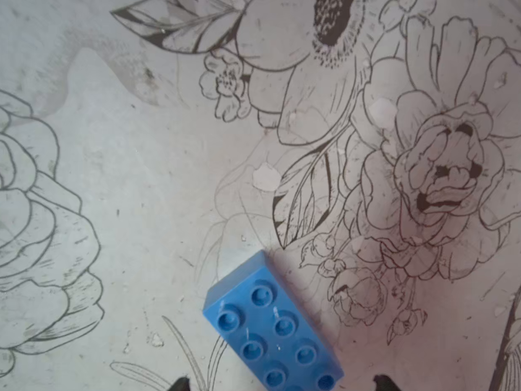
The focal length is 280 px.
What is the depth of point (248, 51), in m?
0.111
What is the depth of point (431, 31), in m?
0.118
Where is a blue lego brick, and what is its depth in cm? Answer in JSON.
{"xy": [252, 310], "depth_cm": 11.6}
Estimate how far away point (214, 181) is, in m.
0.121
